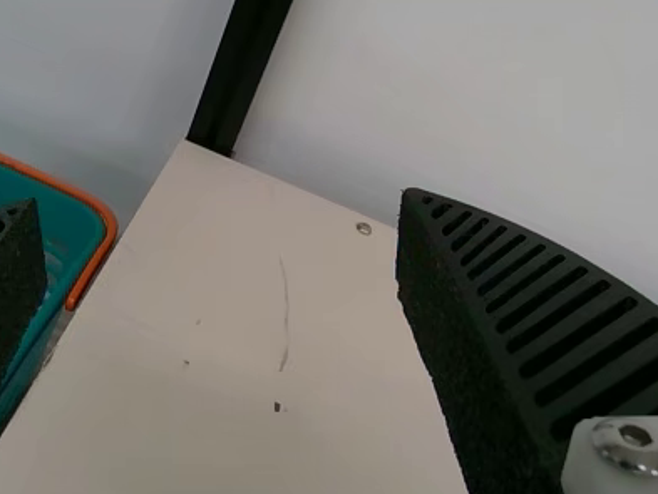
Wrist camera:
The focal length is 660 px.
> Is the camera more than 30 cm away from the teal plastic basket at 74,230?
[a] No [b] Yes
b
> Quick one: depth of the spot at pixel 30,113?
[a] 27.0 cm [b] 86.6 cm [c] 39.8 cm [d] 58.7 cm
d
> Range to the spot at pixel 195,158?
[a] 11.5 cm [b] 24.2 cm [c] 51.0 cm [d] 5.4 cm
c
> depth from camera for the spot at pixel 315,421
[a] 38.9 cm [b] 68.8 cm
a
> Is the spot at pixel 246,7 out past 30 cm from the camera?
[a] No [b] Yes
b
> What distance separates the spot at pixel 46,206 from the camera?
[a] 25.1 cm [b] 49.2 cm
b
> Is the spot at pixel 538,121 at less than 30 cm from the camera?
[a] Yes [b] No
b
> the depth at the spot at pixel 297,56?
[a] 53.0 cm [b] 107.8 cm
a
